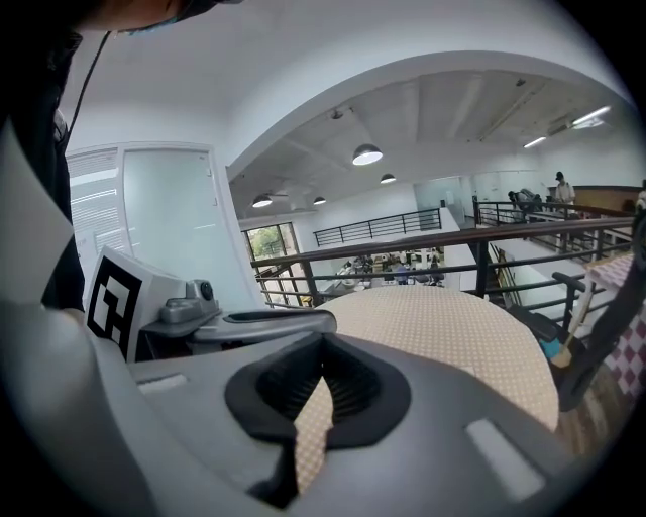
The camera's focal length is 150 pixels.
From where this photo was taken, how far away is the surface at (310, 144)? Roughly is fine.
Its depth is about 4.0 metres.
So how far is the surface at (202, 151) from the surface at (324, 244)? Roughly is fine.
Around 7.4 metres.
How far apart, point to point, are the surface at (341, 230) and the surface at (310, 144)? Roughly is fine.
Estimated: 4.6 metres.
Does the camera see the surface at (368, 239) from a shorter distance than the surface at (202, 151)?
No.
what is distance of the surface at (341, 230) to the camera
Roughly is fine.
I'd estimate 7.9 metres.
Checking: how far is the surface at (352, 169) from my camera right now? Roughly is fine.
Around 6.1 metres.
